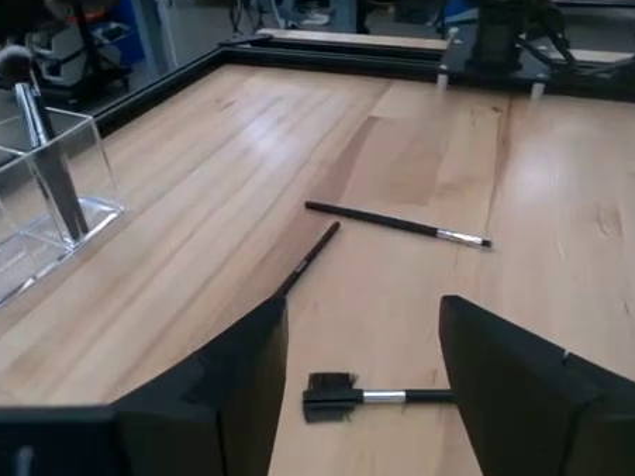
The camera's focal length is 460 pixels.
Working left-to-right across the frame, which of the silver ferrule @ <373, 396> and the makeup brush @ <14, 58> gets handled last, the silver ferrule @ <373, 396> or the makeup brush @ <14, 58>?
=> the silver ferrule
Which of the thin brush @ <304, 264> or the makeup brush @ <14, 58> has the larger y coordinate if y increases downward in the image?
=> the thin brush
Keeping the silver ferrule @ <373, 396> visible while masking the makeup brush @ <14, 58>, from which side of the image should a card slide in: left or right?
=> left
